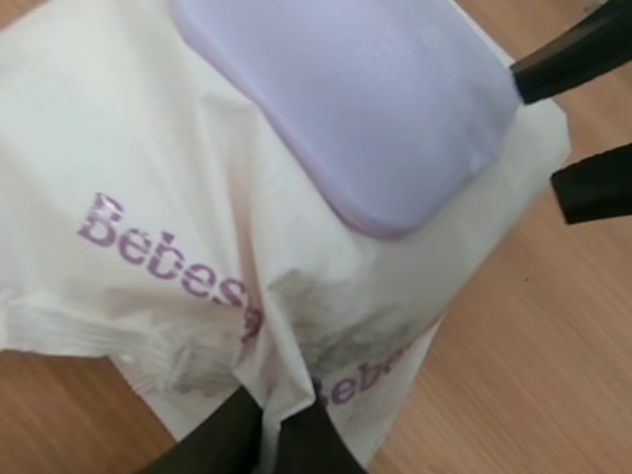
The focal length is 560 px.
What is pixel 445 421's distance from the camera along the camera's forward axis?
0.634 feet

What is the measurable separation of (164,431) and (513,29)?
394 mm

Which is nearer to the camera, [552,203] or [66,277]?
[66,277]

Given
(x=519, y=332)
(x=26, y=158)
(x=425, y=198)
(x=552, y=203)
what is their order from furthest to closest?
(x=552, y=203), (x=519, y=332), (x=425, y=198), (x=26, y=158)

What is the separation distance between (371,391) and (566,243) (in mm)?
198

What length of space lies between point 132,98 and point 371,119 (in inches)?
2.02

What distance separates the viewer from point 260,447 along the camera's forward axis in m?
0.106

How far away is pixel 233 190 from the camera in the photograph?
4.42 inches

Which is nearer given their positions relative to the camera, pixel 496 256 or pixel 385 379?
pixel 385 379

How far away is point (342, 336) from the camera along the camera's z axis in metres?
0.122

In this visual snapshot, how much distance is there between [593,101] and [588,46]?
35.2 centimetres

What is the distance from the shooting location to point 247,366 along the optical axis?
0.112 meters

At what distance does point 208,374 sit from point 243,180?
0.142 ft

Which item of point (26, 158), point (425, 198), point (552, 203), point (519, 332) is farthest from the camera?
point (552, 203)

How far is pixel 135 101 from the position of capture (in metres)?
0.116

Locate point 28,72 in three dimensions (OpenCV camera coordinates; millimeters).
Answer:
(-57, -33, 114)

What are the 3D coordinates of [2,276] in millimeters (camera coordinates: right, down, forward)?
(-62, 8, 112)

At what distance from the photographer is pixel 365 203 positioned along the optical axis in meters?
0.118

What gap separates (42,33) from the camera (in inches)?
4.68

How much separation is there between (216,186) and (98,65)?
0.037 meters

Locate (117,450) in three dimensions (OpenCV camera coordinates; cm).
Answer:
(-4.9, 5.3, 13.8)

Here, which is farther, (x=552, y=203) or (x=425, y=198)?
(x=552, y=203)

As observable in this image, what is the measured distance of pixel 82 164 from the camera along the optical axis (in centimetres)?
11.0
